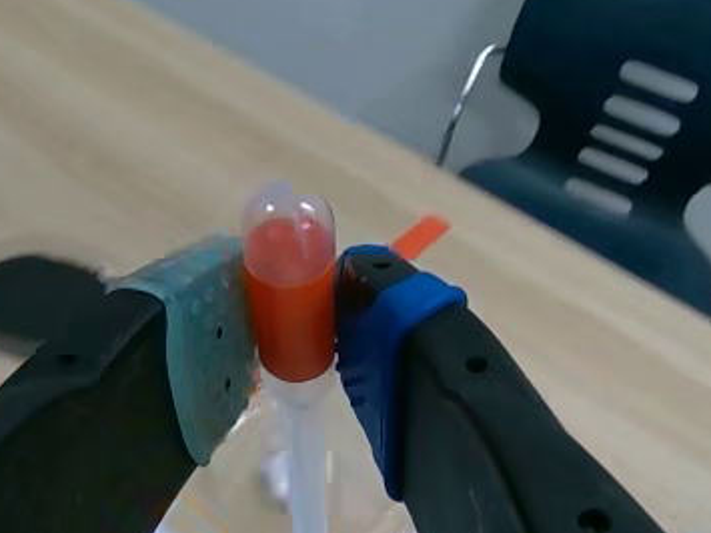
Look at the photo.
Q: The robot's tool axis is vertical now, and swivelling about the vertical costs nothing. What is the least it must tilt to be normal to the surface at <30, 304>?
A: approx. 2 degrees
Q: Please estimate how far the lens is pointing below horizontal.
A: approx. 39 degrees
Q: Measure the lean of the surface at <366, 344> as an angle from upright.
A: approx. 5 degrees
